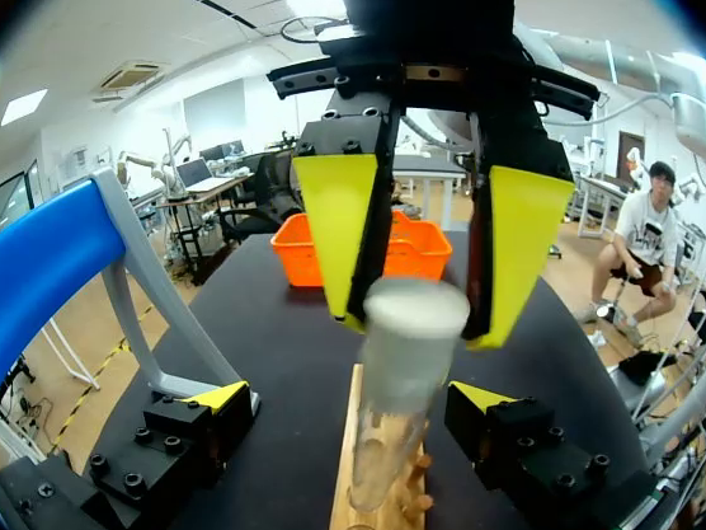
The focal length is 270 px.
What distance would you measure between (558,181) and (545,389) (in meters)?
0.300

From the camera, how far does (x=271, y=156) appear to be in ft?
5.304

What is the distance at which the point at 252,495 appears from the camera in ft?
0.537

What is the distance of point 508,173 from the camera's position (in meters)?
0.069

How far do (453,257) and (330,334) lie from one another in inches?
12.55

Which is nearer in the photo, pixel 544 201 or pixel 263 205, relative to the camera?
pixel 544 201

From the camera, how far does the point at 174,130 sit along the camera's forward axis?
4600 millimetres

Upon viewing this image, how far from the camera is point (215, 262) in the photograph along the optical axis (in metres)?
2.223

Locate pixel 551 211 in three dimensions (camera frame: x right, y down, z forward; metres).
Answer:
(0.061, -0.018, 0.065)

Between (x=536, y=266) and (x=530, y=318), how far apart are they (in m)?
0.378

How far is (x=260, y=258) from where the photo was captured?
1.885ft

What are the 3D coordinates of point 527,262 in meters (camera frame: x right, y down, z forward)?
(0.050, -0.002, 0.066)

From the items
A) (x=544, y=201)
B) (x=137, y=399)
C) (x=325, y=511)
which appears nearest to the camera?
(x=544, y=201)

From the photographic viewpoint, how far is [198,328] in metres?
0.203

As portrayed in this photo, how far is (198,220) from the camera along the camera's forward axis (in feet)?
7.814

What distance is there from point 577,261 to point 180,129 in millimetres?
7484

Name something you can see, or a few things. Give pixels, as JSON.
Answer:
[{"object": "clear test tube", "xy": [400, 390]}, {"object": "rack", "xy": [366, 529]}]

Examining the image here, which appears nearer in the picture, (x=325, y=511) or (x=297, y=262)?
(x=325, y=511)
